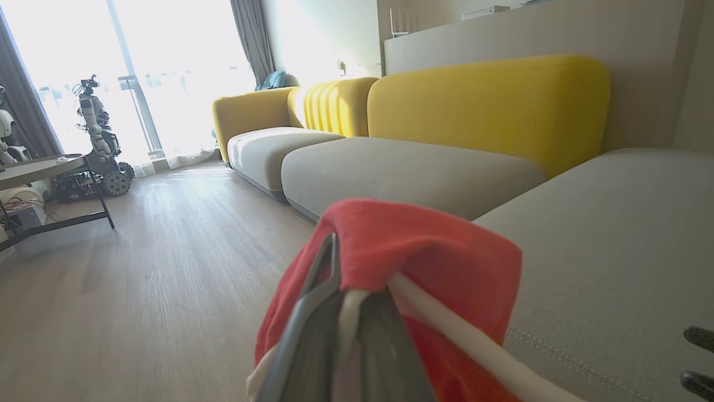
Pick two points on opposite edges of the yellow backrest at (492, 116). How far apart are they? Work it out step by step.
Actual span ≈ 117.6 cm
Edges: (367, 116), (606, 116)
Span in pixels = 606 − 367 = 239 px
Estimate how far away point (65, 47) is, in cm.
287.7
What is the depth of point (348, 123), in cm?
209.8
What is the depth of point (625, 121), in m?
1.15
